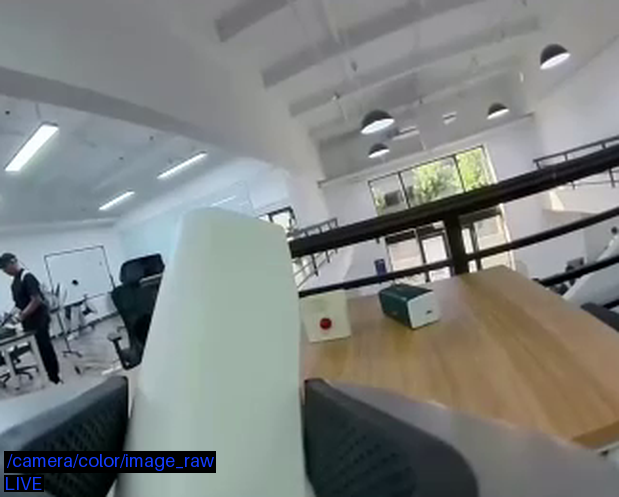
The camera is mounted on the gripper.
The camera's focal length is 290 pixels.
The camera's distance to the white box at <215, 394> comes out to 8.4 centimeters.
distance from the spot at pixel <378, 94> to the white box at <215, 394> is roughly 646.9 centimeters
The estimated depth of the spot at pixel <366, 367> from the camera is 60.1 centimeters.
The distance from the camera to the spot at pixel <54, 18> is 97.4 centimeters.
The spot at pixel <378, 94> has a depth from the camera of 559.4 centimeters.
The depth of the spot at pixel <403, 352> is 63.0 centimeters.
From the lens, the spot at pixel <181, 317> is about 9.3 centimeters away.
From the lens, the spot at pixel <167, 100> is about 197.4 centimeters away.
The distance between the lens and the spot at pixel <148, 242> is 522.0 centimeters.
